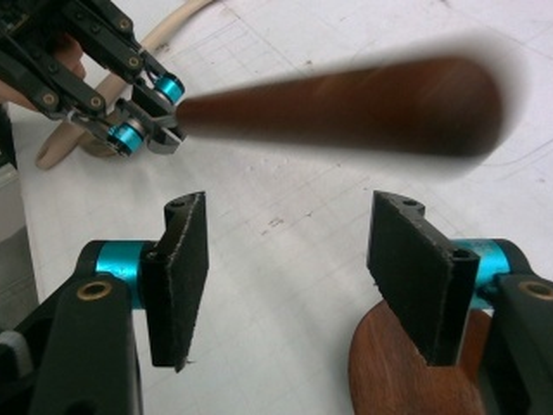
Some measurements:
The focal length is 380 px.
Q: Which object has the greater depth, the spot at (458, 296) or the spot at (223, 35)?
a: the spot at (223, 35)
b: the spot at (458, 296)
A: a
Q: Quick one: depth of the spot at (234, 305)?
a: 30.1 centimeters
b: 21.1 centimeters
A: b
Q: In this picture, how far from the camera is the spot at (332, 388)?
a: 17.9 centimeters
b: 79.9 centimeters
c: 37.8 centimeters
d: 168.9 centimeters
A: a
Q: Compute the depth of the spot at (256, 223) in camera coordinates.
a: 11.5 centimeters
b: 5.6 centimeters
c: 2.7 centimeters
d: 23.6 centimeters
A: d
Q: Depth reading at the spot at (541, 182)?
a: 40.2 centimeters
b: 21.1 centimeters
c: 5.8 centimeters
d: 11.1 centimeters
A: b
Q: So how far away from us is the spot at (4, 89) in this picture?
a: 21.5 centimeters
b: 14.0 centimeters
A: a
